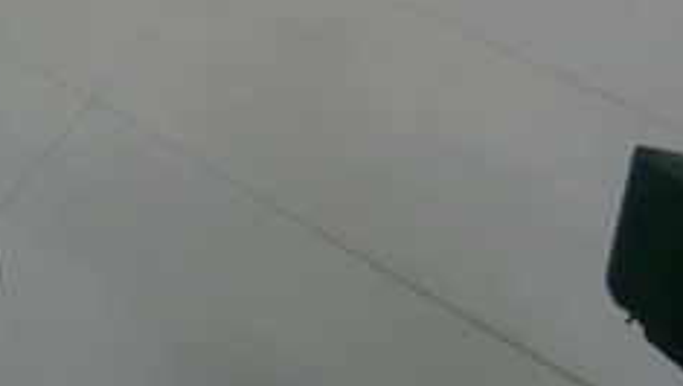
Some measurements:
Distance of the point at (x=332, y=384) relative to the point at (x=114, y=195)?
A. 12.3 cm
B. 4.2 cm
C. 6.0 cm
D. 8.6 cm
D. 8.6 cm
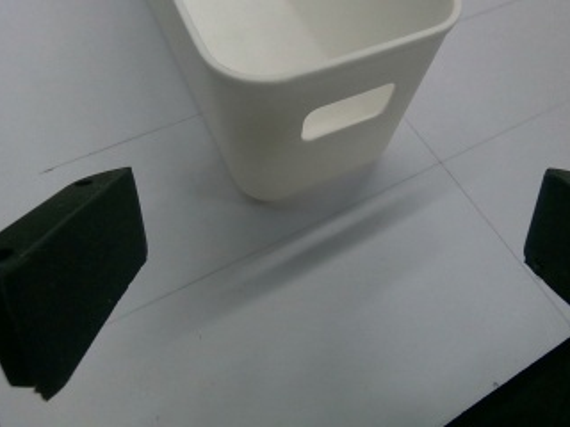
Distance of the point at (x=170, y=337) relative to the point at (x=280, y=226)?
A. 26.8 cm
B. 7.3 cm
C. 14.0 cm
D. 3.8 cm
B. 7.3 cm
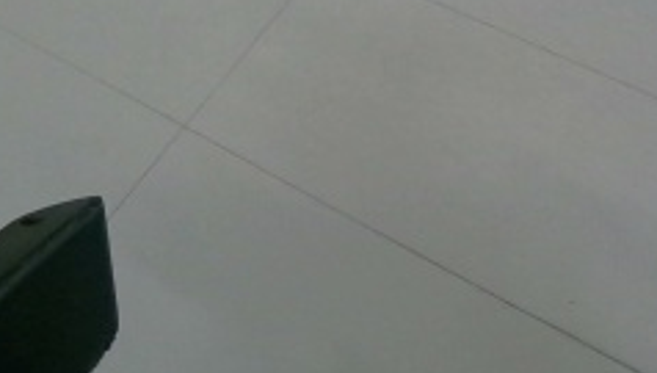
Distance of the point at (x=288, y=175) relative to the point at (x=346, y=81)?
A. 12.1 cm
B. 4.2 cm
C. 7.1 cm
B. 4.2 cm
